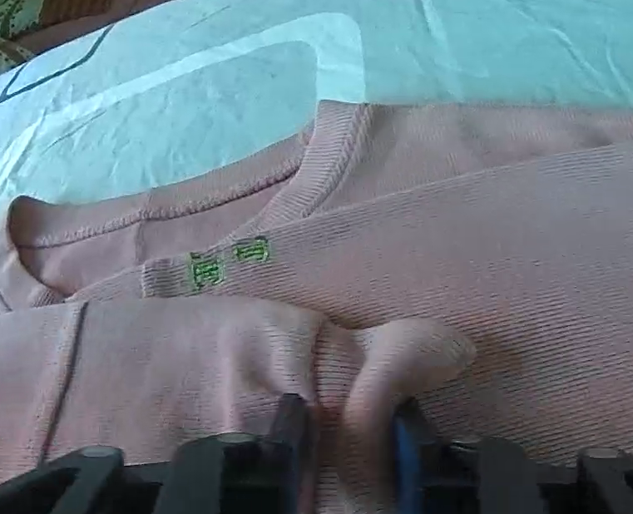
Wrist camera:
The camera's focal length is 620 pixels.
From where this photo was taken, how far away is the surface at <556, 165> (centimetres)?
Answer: Approximately 19.5cm.
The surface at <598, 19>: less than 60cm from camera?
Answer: Yes
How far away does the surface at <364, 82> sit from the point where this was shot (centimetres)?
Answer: 28.2cm, roughly.
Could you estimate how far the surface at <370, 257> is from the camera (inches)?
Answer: I'd say 7.7in.
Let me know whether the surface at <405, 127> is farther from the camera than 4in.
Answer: Yes
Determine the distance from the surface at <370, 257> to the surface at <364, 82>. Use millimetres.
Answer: ~120mm
